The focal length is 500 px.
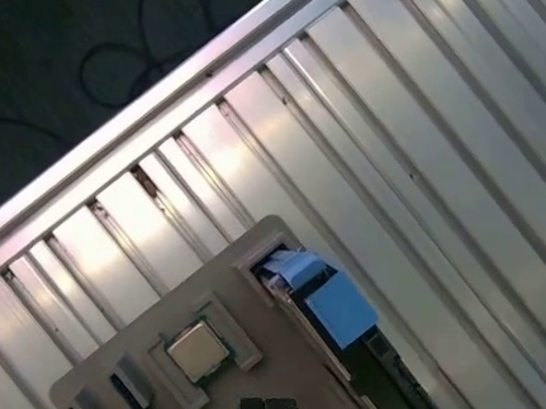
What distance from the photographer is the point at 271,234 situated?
0.360 meters

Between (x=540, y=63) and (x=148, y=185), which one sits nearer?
(x=148, y=185)

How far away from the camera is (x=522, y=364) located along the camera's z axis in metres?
0.382

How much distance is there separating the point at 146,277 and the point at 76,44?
1.016m

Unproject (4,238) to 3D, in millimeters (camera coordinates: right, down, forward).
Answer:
(-197, 25, 353)

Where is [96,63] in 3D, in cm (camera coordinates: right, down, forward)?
(-42.5, -33.9, 119.4)

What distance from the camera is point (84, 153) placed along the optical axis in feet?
1.179

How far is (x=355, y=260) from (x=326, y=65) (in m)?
0.149

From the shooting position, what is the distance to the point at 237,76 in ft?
1.238

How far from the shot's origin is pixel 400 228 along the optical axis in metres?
0.381

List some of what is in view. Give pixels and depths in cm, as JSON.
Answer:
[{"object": "processor chip", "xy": [200, 352], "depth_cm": 33.6}, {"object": "disk", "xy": [336, 304], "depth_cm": 21.0}]

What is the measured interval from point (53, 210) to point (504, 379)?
0.357m

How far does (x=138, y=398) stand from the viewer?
31.9 centimetres

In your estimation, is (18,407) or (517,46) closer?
(18,407)

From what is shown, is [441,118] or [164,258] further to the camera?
[441,118]

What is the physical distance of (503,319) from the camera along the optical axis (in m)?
0.383

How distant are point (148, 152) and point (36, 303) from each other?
137 millimetres

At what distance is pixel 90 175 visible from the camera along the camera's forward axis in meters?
0.359
